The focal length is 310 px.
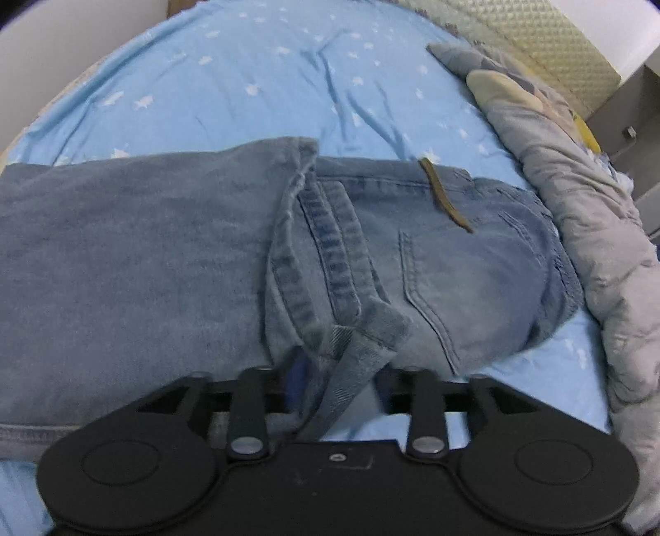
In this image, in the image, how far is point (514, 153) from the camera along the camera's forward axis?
51.6 centimetres

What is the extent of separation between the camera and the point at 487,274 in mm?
275

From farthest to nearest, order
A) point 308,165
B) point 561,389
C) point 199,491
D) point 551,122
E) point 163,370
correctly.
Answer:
point 551,122
point 561,389
point 308,165
point 163,370
point 199,491

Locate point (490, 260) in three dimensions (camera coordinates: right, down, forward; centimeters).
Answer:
(15.3, -2.4, 28.2)

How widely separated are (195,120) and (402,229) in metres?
0.274

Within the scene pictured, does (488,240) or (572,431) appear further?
(488,240)

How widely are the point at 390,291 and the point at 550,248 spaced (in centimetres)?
22.3

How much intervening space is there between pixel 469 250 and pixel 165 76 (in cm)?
47.0

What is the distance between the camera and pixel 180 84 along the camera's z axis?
313 mm

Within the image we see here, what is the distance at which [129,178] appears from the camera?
183 mm

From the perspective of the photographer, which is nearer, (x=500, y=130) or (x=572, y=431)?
(x=572, y=431)

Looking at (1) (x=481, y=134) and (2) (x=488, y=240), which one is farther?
(1) (x=481, y=134)

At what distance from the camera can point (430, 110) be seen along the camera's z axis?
49.0 cm

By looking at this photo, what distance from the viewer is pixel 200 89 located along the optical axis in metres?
0.322

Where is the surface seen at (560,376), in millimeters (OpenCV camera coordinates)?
(317, 132, 339)

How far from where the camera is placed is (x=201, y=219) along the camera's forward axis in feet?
0.661

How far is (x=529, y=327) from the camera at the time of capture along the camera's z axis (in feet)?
0.943

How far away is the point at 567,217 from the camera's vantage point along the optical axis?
17.34 inches

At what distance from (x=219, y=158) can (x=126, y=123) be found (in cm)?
19.0

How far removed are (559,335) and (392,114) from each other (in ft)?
1.427

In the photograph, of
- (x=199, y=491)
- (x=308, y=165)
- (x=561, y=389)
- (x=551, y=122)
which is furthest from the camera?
(x=551, y=122)

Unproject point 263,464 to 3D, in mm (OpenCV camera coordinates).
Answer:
(-16, 37, 54)

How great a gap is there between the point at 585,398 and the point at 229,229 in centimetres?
54.1
